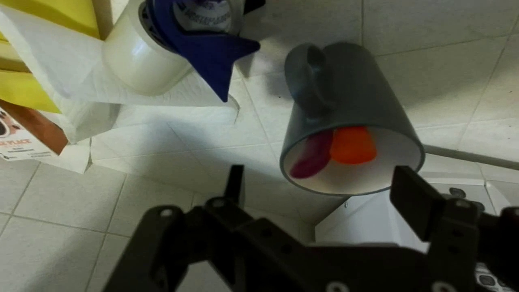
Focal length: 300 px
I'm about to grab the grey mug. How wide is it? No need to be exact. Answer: About 76 mm.
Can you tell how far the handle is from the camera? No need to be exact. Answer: About 169 mm.
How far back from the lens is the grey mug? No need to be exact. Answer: About 189 mm.
